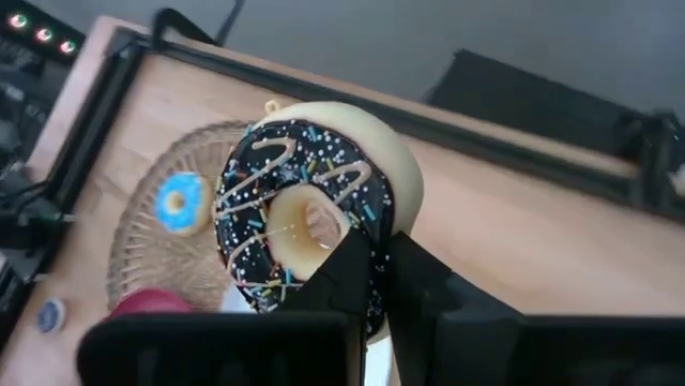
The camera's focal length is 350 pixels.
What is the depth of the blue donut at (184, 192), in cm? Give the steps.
True size ≈ 7.9 cm
Edges: (183, 173), (183, 232)
Size in pixels = 232 - 173 = 59 px
Depth = focal length · true size / size in pixels = 350 · 7.9 / 59 = 46.9 cm
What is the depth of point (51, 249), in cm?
57.6
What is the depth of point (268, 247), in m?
0.118
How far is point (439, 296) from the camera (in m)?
0.064
